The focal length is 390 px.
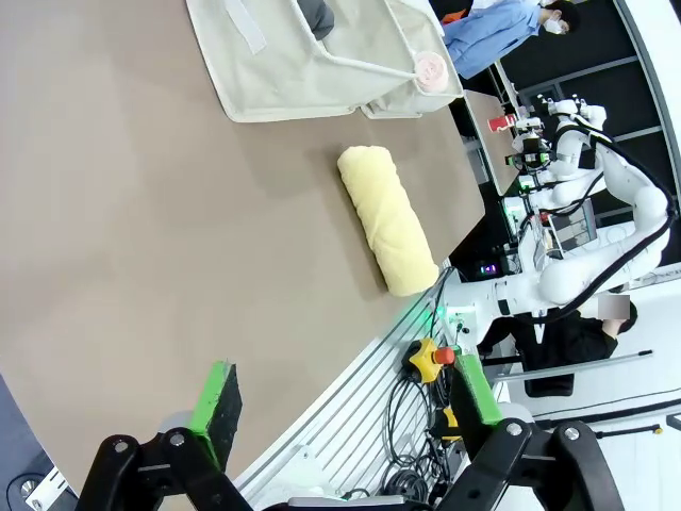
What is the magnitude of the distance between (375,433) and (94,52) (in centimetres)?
74.7

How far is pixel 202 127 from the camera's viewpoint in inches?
14.39

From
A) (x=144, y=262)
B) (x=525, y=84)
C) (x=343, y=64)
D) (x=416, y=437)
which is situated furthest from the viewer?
(x=525, y=84)

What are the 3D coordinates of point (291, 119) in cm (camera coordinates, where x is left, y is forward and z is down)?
(6.4, 48.1, -18.6)

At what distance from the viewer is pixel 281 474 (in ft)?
1.624

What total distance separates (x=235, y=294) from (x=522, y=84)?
4192mm

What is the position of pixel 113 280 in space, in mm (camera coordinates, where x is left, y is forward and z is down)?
(178, 268, 15)

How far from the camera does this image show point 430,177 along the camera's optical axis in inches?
32.03

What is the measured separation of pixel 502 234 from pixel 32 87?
6.441ft

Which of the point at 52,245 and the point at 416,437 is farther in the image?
the point at 416,437

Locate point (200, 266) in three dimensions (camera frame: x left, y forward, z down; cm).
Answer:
(12.8, 33.8, 0.5)

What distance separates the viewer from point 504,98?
3.555 meters

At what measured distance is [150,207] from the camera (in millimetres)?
307

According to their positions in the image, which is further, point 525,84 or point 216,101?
point 525,84

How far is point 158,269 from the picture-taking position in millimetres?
303

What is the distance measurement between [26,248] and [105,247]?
0.068 metres

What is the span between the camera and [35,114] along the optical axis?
226 mm

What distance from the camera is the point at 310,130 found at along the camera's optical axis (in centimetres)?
51.0

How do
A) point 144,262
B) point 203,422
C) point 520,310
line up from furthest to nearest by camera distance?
point 520,310
point 144,262
point 203,422

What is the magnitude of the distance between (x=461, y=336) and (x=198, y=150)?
0.892 metres

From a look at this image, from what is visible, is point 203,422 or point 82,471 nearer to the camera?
point 203,422

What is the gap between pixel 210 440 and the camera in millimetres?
98

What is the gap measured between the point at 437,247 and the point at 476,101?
1.532 metres
